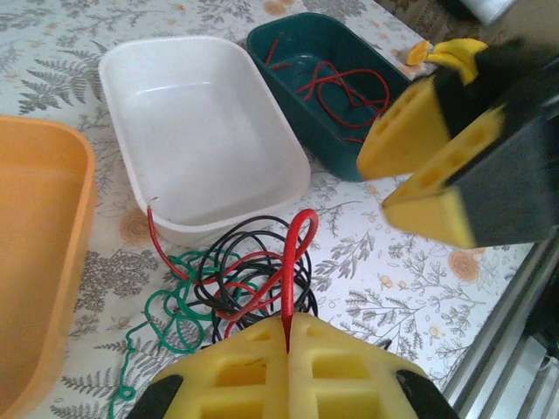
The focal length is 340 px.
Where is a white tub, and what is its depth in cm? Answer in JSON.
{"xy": [197, 131], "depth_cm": 40.3}
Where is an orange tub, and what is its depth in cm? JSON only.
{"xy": [34, 261], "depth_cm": 29.4}
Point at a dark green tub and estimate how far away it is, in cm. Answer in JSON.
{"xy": [302, 131], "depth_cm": 40.5}
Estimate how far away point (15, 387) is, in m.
0.250
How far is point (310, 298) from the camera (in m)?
0.311
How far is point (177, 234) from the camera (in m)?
0.282
